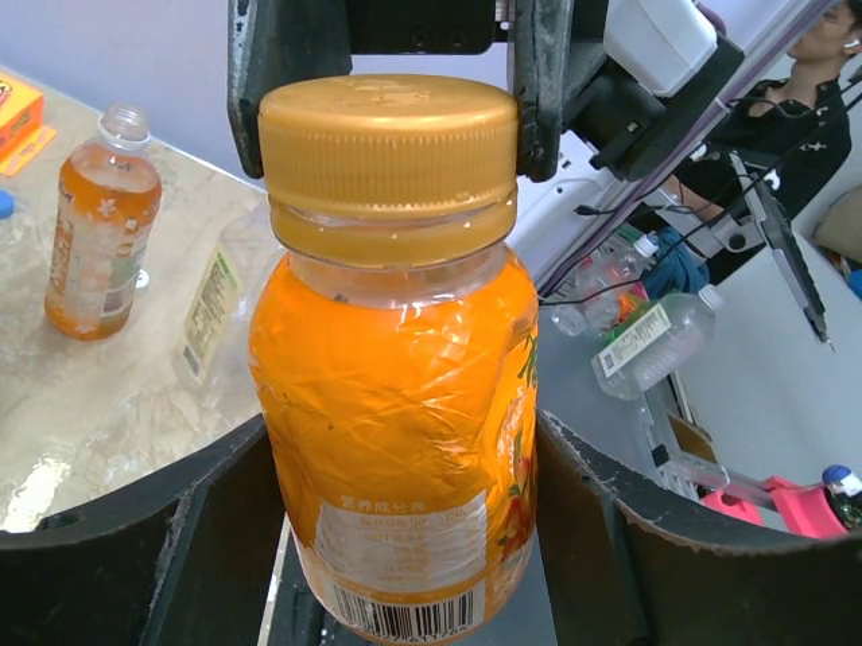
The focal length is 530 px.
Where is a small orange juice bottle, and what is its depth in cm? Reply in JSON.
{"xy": [392, 405], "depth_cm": 8.1}
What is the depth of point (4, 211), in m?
0.494
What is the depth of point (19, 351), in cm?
43.0
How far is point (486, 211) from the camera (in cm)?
7.8
